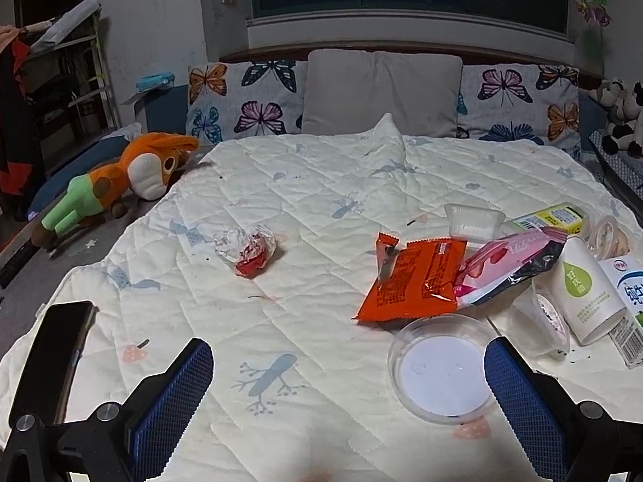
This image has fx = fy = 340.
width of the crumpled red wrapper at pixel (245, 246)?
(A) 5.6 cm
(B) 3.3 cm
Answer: (A)
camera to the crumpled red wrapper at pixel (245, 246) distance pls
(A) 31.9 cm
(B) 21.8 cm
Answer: (A)
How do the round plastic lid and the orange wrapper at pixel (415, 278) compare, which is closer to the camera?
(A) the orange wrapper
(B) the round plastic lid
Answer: (B)
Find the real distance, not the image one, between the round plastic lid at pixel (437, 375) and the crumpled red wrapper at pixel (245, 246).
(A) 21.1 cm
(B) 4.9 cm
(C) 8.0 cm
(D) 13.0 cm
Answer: (A)
